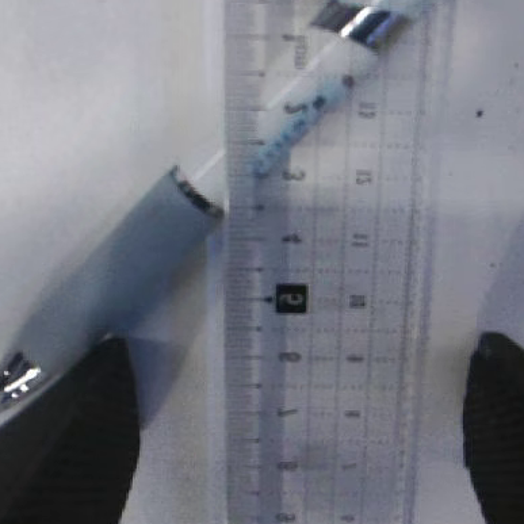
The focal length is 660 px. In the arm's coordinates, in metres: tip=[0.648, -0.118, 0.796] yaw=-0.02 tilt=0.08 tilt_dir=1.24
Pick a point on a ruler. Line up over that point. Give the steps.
Ruler: pixel (324, 335)
Going straight down, the gripper lands at: (298, 355)
Error right in the picture: about 0.004 m
Error up in the picture: about 0.009 m
Picture right, in the arm's axes = (cos(yaw), sin(yaw)) = (cos(-0.02), sin(-0.02)) = (1.000, -0.020)
Picture up, in the arm's axes = (-sin(yaw), cos(yaw)) = (0.020, 1.000)
Move = error right * picture right + error up * picture up = 0.004 * (1.000, -0.020) + 0.009 * (0.020, 1.000) = (0.004, 0.009) m
Goal = tip + move = (0.648, -0.118) + (0.004, 0.009) = (0.652, -0.109) m
Length of the move = sqrt(0.004^2 + 0.009^2) = 0.010 m
Already lined up (within 0.02 m)? 0.010 < 0.02, so yes
